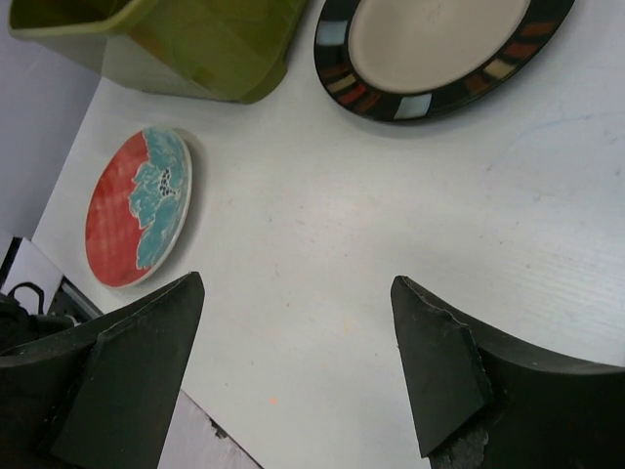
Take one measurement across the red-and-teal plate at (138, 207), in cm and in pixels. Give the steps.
True span ≈ 21.1 cm
Edge pixels: (112, 287), (165, 128)
Apparent span = √((165 − 112)² + (287 − 128)²) = 168 px
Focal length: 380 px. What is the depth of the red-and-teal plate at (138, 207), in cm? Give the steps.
Depth = focal length × true span / apparent span = 380 × 21.1 / 168 = 47.7 cm
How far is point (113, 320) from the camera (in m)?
0.09
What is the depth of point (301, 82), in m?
0.41
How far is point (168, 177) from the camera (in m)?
0.48
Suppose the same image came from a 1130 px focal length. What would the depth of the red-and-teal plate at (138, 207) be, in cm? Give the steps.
Depth = focal length × true span / apparent span = 1130 × 21.1 / 168 = 141.9 cm
